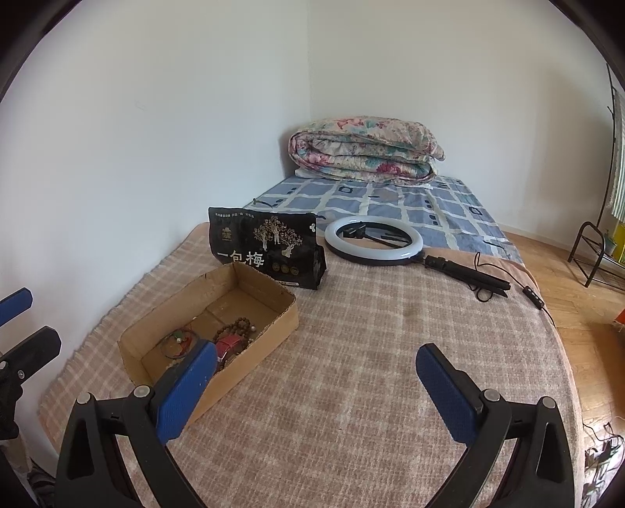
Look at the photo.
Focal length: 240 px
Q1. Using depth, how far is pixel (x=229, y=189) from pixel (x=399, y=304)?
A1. 0.696 m

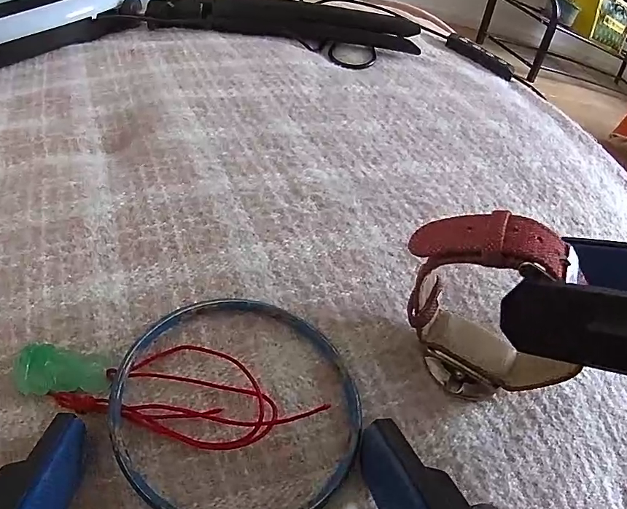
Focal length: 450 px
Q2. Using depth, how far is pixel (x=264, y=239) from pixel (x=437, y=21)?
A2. 0.459 m

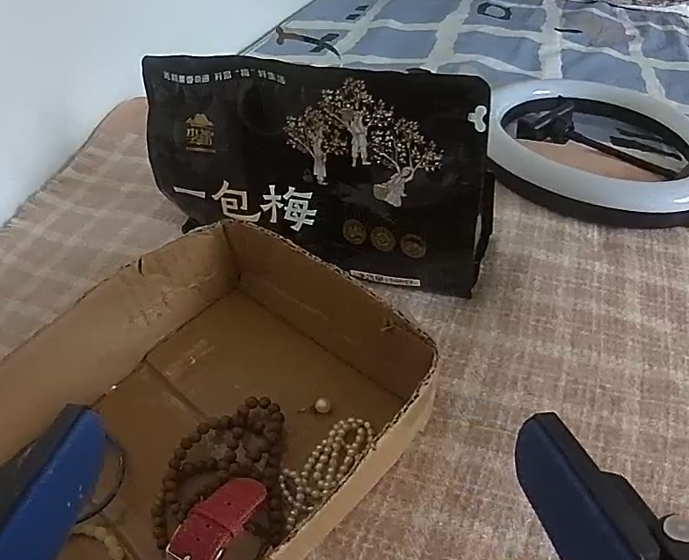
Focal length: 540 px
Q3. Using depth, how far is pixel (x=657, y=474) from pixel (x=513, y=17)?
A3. 0.755 m

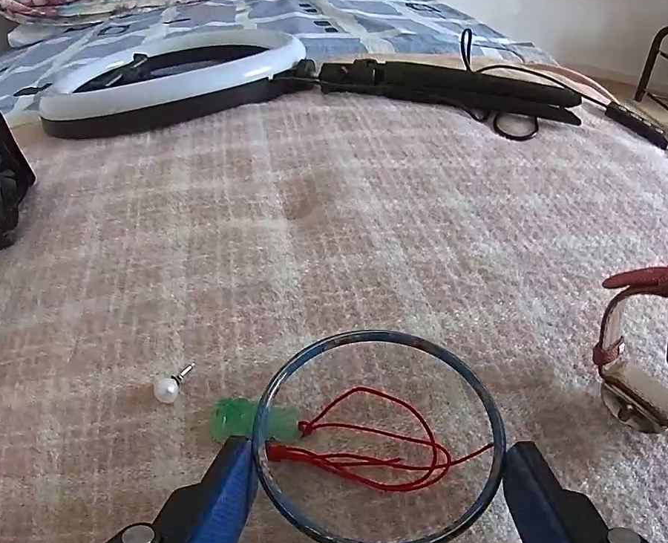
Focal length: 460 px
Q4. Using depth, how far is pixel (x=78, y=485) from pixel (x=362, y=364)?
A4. 0.109 m

